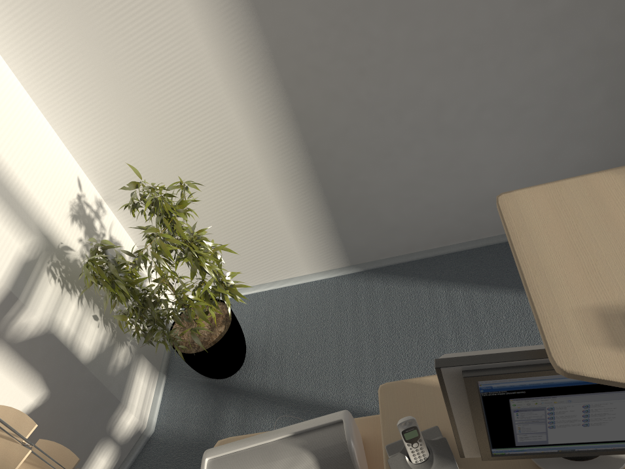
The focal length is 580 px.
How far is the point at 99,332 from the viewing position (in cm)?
261

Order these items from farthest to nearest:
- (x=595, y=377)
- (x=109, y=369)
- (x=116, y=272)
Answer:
(x=109, y=369)
(x=116, y=272)
(x=595, y=377)

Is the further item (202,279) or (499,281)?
(499,281)

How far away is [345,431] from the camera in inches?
59.6

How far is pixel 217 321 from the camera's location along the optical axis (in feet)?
9.16

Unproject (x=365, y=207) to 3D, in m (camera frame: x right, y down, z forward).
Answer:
(0.26, -0.14, 2.89)

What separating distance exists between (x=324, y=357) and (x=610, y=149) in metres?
1.64

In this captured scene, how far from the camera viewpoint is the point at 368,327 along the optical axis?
287 cm

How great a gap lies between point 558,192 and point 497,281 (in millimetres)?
1827

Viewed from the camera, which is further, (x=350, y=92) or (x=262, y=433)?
(x=350, y=92)

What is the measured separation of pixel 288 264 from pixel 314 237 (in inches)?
9.9

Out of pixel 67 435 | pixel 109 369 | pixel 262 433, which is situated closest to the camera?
pixel 262 433

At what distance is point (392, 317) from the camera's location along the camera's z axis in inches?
113

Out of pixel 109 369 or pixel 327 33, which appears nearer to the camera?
pixel 327 33

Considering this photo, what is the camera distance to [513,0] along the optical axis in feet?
7.21

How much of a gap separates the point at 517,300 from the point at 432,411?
4.62 feet

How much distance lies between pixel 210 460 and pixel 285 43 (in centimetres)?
157

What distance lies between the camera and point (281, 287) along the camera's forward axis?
3253mm

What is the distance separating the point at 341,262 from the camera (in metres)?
3.16

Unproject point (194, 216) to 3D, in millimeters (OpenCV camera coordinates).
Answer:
(-597, -91, 2945)

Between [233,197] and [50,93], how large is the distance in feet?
3.01

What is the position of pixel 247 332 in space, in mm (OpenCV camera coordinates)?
(-345, 522, 3089)

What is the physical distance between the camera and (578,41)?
2.30 metres
